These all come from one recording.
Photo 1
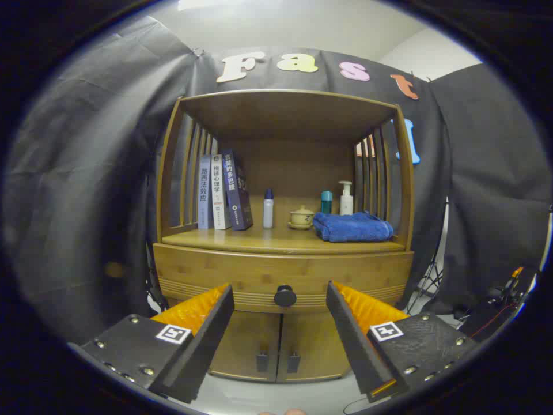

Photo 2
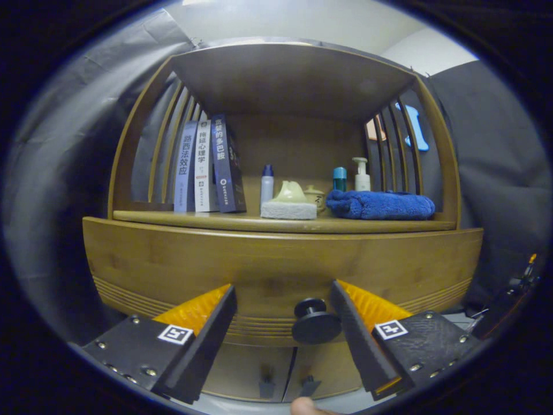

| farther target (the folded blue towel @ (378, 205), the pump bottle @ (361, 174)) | The pump bottle. |
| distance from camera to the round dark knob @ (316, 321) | 4.7 inches. |
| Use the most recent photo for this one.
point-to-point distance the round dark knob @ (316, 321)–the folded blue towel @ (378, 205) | 8.5 inches. |
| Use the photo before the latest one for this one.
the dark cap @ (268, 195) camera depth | 24.2 inches. |
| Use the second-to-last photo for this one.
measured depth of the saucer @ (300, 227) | 23.0 inches. |
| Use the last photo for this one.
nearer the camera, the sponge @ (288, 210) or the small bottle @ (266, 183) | The sponge. |
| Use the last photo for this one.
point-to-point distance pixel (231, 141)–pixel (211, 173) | 4.7 inches. |
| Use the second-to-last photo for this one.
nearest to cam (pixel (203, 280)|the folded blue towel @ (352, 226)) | Pixel (203, 280). |
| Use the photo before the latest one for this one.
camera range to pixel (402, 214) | 14.1 inches. |
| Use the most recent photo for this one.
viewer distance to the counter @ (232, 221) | 7.6 inches. |
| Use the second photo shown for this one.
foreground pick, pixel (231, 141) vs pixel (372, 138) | Pixel (231, 141). |
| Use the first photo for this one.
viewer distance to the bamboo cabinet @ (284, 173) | 27.5 inches. |
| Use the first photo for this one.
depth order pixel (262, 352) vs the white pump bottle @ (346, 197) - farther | The white pump bottle @ (346, 197). |
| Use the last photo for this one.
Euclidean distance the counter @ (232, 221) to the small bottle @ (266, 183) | 11.1 inches. |
